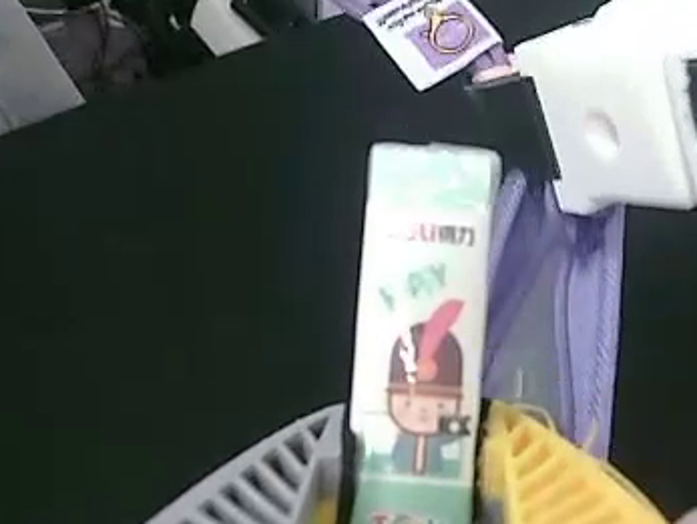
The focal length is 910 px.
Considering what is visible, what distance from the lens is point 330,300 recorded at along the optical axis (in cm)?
45.2

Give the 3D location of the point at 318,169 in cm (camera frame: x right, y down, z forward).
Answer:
(-1.6, -5.0, 49.6)

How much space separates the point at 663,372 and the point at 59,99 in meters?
0.416

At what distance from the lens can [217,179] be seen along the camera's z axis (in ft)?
1.615

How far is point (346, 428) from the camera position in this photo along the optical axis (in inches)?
4.76

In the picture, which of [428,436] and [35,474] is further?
[35,474]

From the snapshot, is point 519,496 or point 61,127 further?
point 61,127

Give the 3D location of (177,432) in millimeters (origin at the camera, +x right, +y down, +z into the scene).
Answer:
(-74, 75, 414)

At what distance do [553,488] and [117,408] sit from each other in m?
0.340

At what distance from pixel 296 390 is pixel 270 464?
31.4 centimetres

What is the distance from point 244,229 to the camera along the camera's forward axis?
1.555ft

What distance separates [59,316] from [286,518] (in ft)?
1.202

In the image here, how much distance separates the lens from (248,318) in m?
0.446

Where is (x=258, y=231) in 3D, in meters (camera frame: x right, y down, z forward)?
(-0.046, -0.016, 0.474)

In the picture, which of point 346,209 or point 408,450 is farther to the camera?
point 346,209

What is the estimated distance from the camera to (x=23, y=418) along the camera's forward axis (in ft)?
1.366

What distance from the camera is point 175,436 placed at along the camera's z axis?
1.354 feet

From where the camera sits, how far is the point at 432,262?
0.119 m

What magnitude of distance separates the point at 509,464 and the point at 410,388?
0.052 feet

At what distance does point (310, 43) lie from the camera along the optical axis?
1.803 feet

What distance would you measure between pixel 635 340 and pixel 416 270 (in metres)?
0.349
